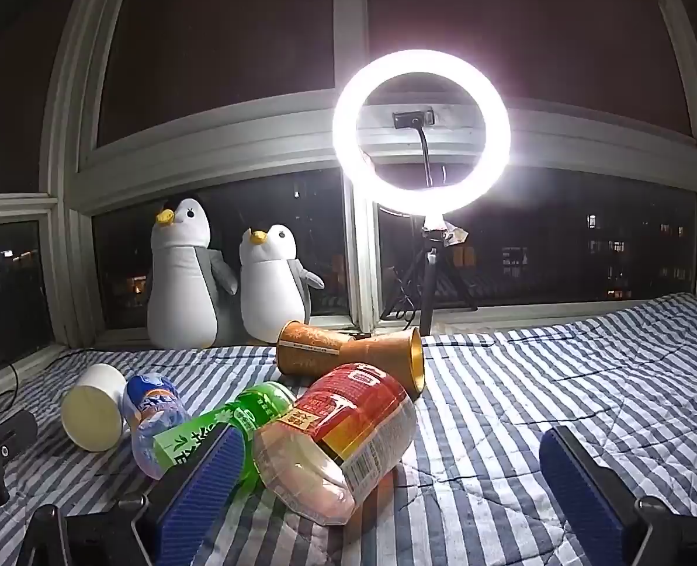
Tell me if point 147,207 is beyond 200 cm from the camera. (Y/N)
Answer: N
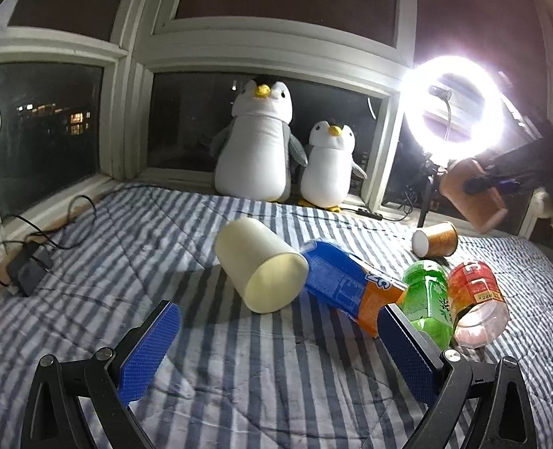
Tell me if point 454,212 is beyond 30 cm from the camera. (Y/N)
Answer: Y
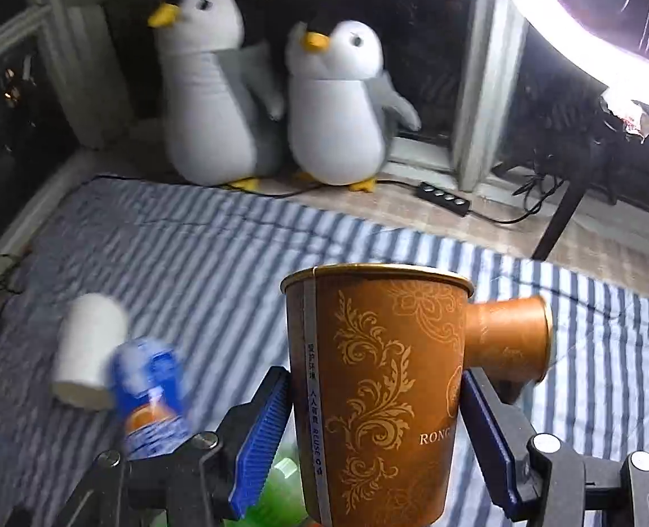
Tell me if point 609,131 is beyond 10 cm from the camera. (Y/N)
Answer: Y
